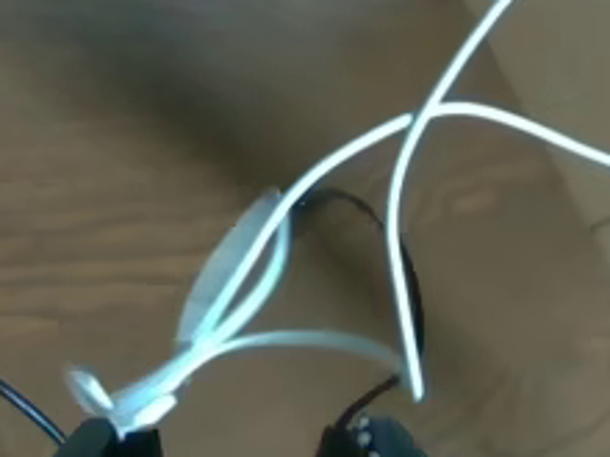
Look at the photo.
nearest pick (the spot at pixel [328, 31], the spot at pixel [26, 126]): the spot at pixel [26, 126]
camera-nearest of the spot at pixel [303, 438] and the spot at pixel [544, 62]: the spot at pixel [303, 438]
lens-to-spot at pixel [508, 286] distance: 0.89 metres
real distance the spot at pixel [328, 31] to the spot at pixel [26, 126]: 0.39 metres
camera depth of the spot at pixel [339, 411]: 0.65 metres
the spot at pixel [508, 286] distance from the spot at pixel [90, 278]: 0.48 metres
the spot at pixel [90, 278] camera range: 0.54 metres
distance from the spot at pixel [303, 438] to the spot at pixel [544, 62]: 0.65 metres
